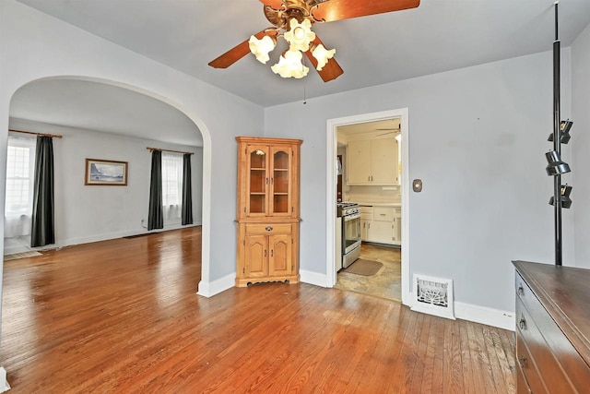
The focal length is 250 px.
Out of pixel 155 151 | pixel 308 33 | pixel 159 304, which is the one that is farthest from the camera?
pixel 155 151

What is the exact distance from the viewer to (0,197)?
5.16 feet

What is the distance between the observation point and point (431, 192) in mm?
2689

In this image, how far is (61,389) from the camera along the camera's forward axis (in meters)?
1.60

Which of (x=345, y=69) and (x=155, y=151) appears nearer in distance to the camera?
(x=345, y=69)

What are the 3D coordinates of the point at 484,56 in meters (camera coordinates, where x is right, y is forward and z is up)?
(1.73, 2.32, 1.28)

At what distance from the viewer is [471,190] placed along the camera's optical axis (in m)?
2.51

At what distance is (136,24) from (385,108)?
2474 millimetres

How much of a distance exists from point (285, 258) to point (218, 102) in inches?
85.2

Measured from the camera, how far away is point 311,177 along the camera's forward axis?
136 inches

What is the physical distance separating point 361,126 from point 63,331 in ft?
16.7

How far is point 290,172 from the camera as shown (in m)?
3.44

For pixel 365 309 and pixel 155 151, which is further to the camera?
pixel 155 151

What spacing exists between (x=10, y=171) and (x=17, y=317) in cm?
396

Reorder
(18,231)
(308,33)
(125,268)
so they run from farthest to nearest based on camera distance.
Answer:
(18,231) > (125,268) > (308,33)

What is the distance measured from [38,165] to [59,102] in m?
2.08

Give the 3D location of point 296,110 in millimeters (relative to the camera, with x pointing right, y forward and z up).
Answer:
(19, 3564, 1214)

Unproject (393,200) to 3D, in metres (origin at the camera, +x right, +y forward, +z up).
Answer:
(2.21, 5.74, -0.08)

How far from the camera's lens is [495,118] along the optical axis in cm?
241

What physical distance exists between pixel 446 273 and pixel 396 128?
3249 mm

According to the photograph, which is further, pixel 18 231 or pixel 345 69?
pixel 18 231

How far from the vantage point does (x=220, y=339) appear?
2156 mm

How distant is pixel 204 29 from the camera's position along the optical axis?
197 centimetres
